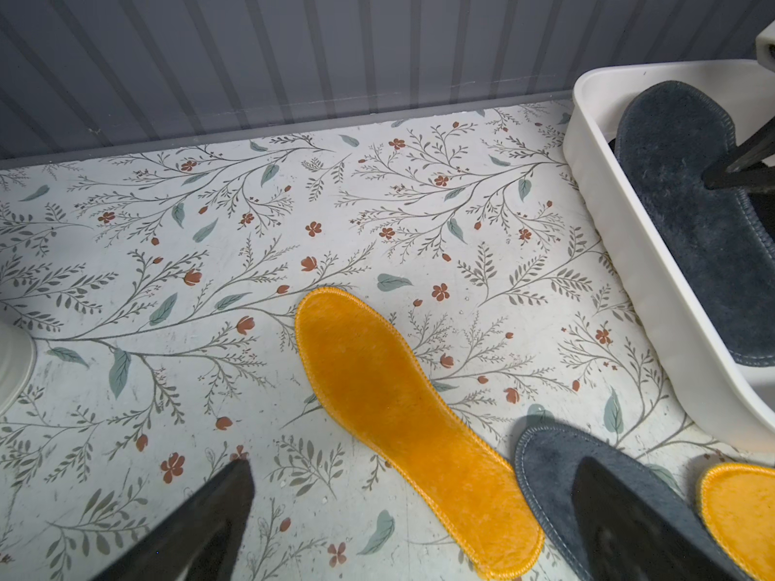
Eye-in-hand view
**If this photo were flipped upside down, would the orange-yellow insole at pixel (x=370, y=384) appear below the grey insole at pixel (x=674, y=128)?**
No

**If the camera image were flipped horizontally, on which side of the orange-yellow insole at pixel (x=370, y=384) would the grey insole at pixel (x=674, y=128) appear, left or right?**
Left

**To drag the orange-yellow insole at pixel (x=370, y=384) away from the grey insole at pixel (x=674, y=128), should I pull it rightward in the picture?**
No

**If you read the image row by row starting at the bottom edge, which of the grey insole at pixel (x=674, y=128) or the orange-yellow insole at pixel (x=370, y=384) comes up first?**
The orange-yellow insole

